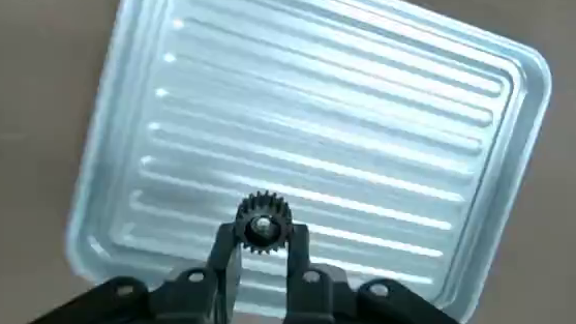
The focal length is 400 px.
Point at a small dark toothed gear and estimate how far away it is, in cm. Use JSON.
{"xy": [262, 226], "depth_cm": 14.6}
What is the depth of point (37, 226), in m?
0.220
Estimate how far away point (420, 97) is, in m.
0.242
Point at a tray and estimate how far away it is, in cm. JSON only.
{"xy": [316, 110], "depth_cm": 23.2}
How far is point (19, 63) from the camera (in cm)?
20.7
